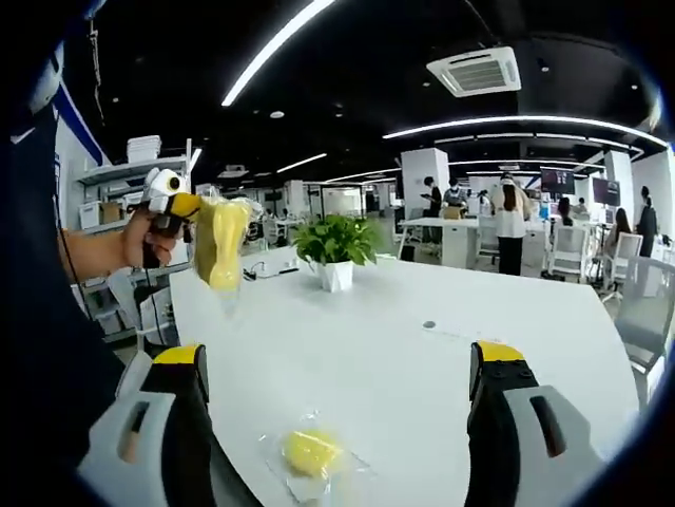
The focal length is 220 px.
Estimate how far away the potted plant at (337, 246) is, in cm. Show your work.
Actual span: about 26.7 cm
Edge pixels: (316, 263), (369, 222)
Apparent span = sqrt((369 - 316)^2 + (263 - 222)^2) = 67 px
Depth = focal length * actual span / apparent span = 220 * 26.7 / 67 = 87.7 cm
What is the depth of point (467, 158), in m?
5.26
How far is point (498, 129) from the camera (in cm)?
336.4
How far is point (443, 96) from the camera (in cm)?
247.3
